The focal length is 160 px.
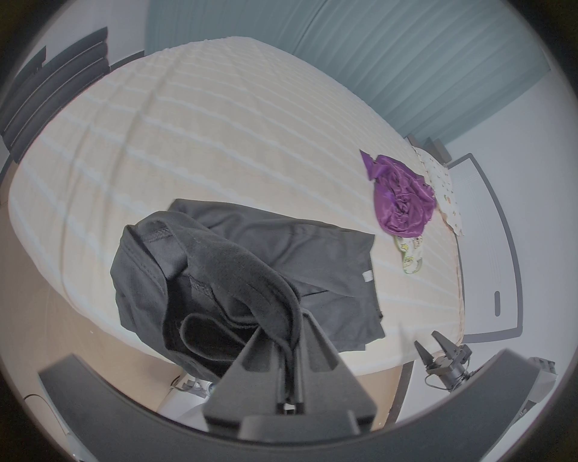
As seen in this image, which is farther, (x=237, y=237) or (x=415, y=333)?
(x=415, y=333)

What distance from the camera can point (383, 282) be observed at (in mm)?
317

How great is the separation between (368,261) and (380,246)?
7.8cm

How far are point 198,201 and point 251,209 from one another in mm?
73

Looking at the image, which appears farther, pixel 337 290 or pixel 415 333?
pixel 415 333

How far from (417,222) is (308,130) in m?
0.382

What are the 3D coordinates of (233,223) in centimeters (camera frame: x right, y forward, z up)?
(-6.7, 18.8, 1.0)

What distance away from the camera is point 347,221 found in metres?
0.319

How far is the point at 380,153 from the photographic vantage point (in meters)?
0.546

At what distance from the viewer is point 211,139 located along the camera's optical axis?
0.779 ft

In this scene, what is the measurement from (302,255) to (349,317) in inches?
5.38

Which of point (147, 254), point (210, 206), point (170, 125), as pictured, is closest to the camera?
point (147, 254)

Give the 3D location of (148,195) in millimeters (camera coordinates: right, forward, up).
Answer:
(-193, 169, 49)

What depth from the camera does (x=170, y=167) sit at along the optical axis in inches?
7.62

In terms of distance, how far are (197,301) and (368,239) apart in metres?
0.311

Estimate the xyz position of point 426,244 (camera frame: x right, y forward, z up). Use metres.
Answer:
(0.563, 0.506, -0.057)

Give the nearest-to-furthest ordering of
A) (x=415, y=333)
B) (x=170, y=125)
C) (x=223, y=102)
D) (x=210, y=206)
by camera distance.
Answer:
1. (x=210, y=206)
2. (x=170, y=125)
3. (x=223, y=102)
4. (x=415, y=333)

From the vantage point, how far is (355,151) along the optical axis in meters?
0.449

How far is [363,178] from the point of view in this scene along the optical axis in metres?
0.410

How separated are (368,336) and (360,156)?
497 mm

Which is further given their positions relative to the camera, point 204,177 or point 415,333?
point 415,333

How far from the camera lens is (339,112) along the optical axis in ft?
1.704

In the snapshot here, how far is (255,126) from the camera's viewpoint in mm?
292
